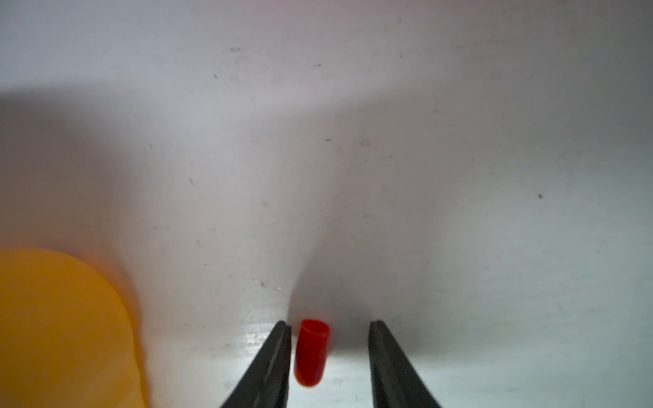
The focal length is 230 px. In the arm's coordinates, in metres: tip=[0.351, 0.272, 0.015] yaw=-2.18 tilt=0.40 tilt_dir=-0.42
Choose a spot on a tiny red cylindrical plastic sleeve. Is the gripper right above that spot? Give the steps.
Tiny red cylindrical plastic sleeve: pixel (311, 350)
Going straight down, the gripper lands at: (328, 332)
Offset right in the picture: about -0.007 m
Offset up in the picture: about -0.006 m
Picture right, in the arm's axes = (cos(yaw), sin(yaw)) = (cos(-2.18), sin(-2.18)) = (-0.572, -0.820)
Picture up, in the arm's axes = (-sin(yaw), cos(yaw)) = (0.820, -0.572)
Move = offset right * picture right + offset up * picture up = -0.007 * (-0.572, -0.820) + (-0.006) * (0.820, -0.572) = (-0.001, 0.009) m
Target = tip + move = (0.351, 0.272) + (-0.001, 0.009) = (0.350, 0.281) m
Distance to move = sqrt((-0.001)^2 + 0.009^2) = 0.009 m
Lined up (within 0.02 m)? 0.009 < 0.02, so yes
